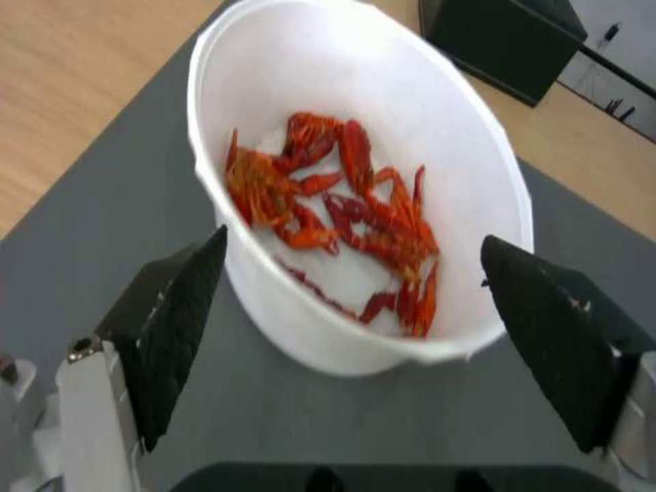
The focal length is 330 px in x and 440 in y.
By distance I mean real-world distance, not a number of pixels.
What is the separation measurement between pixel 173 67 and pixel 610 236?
0.54 metres

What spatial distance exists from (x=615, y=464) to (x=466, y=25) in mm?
499

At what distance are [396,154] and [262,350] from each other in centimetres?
19.0

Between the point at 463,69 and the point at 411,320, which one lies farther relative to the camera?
the point at 463,69

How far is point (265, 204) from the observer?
246mm

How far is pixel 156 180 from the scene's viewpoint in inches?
10.22

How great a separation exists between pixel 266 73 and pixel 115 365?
0.24m

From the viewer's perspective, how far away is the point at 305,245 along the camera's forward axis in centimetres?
25.6

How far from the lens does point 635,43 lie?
230.5cm

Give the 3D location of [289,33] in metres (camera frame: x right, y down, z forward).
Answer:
(-0.031, -0.133, 0.274)

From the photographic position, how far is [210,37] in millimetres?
204

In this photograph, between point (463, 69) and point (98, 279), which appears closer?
point (98, 279)

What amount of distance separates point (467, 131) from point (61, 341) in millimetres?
309

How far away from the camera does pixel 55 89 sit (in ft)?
0.89

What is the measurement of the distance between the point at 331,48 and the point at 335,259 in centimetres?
14.2

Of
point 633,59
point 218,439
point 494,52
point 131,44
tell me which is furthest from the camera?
point 633,59

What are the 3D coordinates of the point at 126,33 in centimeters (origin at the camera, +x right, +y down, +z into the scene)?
(-19.6, -15.8, 32.2)

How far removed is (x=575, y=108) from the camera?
57.8 centimetres

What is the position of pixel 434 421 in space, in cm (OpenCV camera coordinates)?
(7.9, 9.5, 24.4)

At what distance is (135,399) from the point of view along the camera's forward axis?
0.251 ft

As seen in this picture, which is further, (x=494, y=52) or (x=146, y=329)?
(x=494, y=52)

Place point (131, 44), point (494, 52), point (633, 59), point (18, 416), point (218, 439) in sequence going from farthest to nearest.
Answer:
point (633, 59) > point (494, 52) > point (131, 44) > point (218, 439) > point (18, 416)

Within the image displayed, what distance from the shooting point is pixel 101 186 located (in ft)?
0.80
